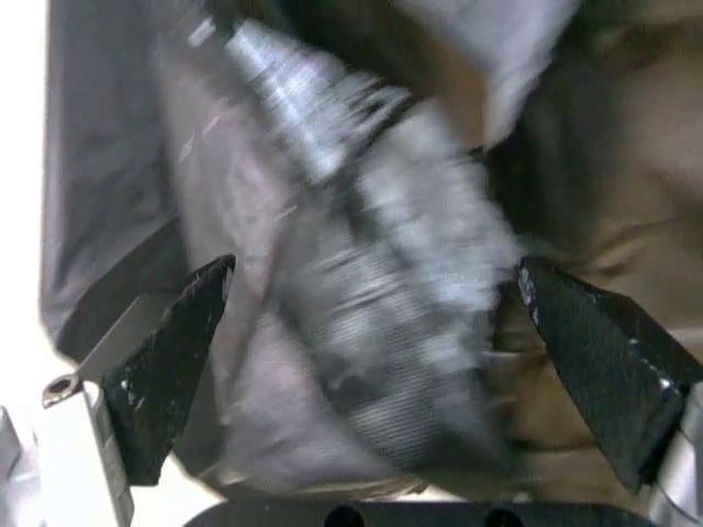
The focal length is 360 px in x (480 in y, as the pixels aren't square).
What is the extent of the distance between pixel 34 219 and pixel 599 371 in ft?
0.818

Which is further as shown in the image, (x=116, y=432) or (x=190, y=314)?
(x=190, y=314)

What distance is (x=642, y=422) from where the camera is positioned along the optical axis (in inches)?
3.01

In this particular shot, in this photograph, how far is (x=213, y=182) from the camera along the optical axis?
17.9 cm

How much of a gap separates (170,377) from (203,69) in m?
0.123

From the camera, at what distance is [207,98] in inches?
6.69

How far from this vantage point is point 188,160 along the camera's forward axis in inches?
7.09

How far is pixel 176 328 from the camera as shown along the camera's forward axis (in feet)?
0.301

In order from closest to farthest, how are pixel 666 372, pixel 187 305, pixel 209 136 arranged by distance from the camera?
pixel 666 372
pixel 187 305
pixel 209 136

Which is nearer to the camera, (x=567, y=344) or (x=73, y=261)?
(x=567, y=344)

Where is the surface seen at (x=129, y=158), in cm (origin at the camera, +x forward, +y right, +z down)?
(18.3, -11.5, -4.2)

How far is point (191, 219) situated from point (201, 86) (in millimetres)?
52

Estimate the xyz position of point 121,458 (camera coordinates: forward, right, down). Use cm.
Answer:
(7.5, -4.9, 3.1)

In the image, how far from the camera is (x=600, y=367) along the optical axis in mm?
87

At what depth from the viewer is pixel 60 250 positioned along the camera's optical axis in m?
0.181

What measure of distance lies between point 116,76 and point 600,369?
214 millimetres

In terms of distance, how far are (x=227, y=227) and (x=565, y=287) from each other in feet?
0.486

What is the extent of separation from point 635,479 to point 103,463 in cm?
11.0

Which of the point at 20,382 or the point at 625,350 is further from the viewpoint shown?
the point at 20,382

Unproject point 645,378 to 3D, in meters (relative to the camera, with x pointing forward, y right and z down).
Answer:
(0.075, 0.062, 0.018)

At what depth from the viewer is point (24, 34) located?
0.165 meters

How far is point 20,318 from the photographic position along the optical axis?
0.623ft

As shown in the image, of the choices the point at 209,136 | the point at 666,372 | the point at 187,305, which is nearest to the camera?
the point at 666,372
